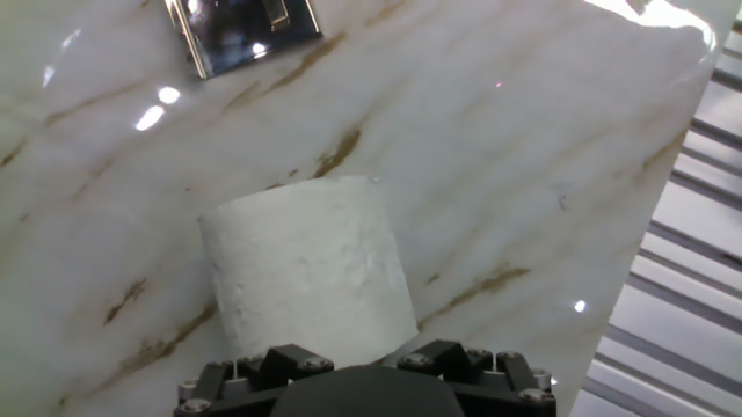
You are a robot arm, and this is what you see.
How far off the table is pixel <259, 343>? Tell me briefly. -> Its height is 96 millimeters.
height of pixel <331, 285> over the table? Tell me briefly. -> Its height is 93 millimeters.
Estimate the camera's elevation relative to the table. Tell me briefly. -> The camera is at 377 millimeters.
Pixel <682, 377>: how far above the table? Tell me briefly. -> It's 0 millimeters up.
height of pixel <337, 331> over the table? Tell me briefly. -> Its height is 94 millimeters.
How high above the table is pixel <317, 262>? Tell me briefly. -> It's 95 millimeters up.
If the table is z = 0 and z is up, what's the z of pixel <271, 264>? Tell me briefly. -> Its height is 99 millimeters.
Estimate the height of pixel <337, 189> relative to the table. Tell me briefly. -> Its height is 83 millimeters.
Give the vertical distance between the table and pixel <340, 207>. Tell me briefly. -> It's 84 millimeters up.
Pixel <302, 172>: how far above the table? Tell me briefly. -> Its height is 0 millimeters.
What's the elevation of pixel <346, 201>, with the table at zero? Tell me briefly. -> It's 80 millimeters up.
